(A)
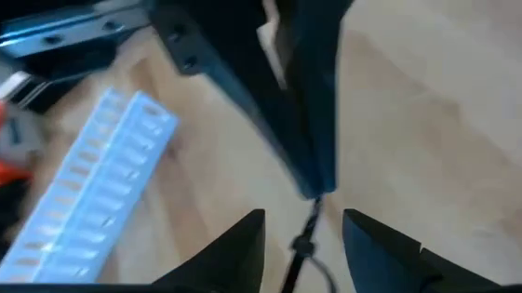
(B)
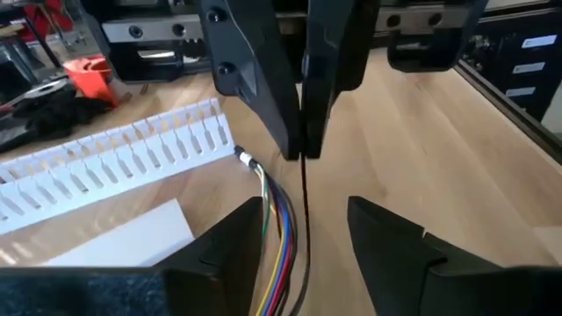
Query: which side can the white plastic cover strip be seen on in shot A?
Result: left
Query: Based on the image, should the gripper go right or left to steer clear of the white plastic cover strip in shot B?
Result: right
